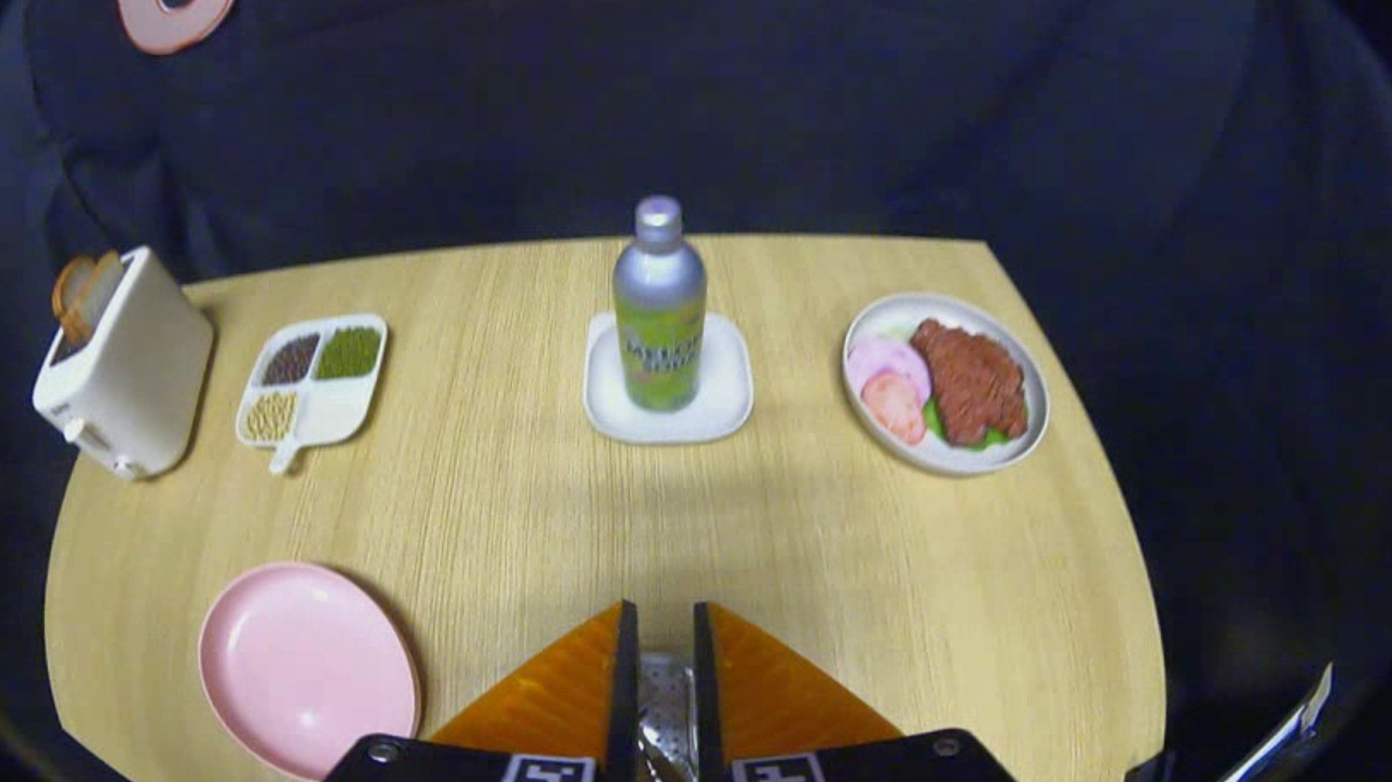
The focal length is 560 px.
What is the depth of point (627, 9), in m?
0.420
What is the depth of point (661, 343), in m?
0.361
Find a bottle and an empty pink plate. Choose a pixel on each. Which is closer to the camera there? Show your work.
Bottle: pixel (660, 305), depth ≈ 33.5 cm
Empty pink plate: pixel (309, 666), depth ≈ 30.2 cm
Compare the depths: 30.2 < 33.5
Answer: empty pink plate
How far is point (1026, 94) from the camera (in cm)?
45.0
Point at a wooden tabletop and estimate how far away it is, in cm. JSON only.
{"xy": [517, 502], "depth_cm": 40.0}
